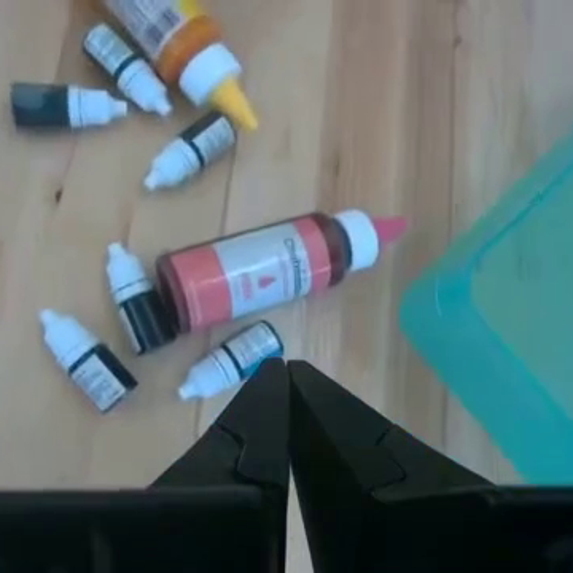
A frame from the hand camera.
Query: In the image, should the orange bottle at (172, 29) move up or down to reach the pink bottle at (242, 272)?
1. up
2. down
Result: 2. down
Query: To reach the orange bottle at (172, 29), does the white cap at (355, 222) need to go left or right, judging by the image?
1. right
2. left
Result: 2. left
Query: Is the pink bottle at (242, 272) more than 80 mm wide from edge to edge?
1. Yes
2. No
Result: 2. No
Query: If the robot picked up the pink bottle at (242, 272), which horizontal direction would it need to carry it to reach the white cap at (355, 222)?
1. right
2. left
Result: 1. right
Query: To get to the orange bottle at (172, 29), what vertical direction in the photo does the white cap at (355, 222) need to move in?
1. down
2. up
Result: 2. up
